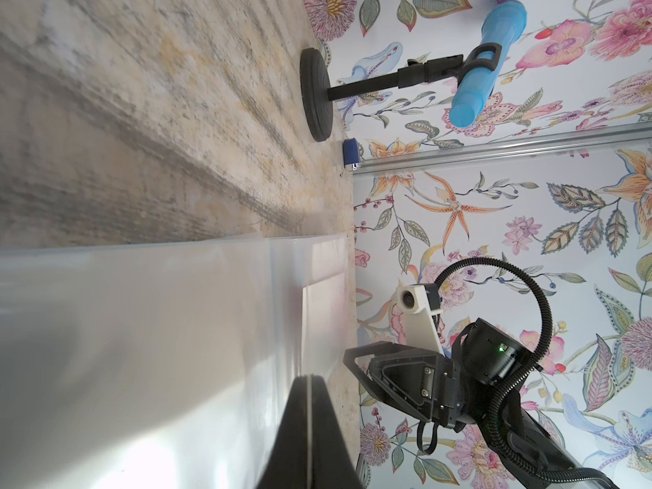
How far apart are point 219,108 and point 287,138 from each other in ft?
0.395

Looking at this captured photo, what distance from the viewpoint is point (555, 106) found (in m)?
0.603

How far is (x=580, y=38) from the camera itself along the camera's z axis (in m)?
0.444

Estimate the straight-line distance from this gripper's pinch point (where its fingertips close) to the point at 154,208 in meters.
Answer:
0.097

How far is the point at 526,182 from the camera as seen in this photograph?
2.417 ft

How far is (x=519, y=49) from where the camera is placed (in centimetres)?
45.9

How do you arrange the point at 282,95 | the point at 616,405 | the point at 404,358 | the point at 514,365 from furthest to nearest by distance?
the point at 616,405
the point at 514,365
the point at 404,358
the point at 282,95

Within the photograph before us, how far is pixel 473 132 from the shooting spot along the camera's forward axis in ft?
2.262

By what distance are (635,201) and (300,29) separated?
0.835m

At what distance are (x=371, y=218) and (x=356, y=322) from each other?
0.286 m

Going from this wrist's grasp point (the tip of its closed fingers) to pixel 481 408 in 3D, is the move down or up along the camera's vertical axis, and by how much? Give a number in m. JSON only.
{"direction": "down", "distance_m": 0.135}

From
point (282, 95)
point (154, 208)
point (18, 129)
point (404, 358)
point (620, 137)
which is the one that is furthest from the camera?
point (620, 137)

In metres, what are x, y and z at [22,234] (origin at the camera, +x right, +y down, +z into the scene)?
(-0.086, -0.003, 0.072)

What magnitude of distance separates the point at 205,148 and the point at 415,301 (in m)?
0.283

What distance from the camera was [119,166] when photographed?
4.00 inches

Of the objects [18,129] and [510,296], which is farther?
[510,296]

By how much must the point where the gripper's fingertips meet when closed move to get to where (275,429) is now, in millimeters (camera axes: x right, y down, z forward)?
(-33, 81, 110)

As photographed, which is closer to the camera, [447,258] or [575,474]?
[575,474]

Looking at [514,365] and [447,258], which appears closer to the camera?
[514,365]

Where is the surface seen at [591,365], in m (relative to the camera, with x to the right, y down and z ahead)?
(0.589, 0.251, 0.652)

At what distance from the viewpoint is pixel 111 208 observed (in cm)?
9.8

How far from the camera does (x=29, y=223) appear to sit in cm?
7.4

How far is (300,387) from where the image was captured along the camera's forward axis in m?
0.087

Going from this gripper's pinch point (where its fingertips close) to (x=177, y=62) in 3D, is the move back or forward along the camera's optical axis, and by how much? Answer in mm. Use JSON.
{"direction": "forward", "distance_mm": 37}

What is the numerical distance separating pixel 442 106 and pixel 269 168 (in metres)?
0.510

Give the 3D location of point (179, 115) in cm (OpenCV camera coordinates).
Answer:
(-7.5, -6.1, 13.3)

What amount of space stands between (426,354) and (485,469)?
58.0 centimetres
